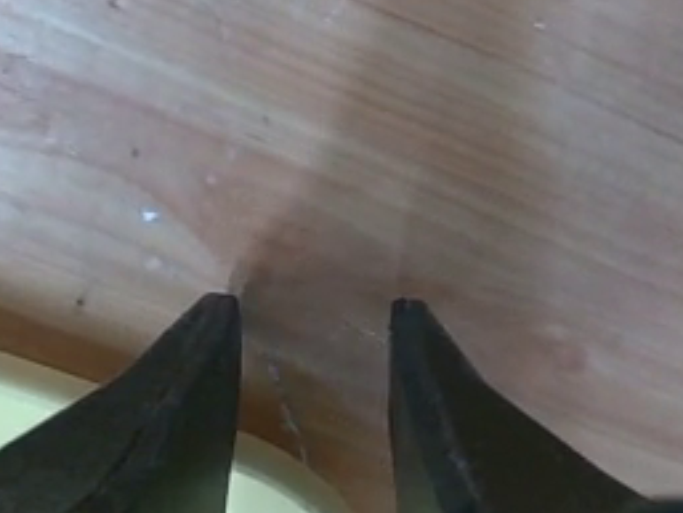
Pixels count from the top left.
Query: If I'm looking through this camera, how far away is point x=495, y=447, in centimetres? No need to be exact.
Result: That's 9 centimetres.
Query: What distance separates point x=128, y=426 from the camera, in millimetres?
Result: 97 millimetres or so.
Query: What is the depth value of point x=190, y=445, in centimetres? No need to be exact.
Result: Point x=190, y=445 sits about 10 centimetres away.
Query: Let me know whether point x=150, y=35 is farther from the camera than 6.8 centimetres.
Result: Yes.
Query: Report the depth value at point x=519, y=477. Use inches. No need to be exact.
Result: Roughly 3 inches.
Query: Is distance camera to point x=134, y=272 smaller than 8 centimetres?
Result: No.
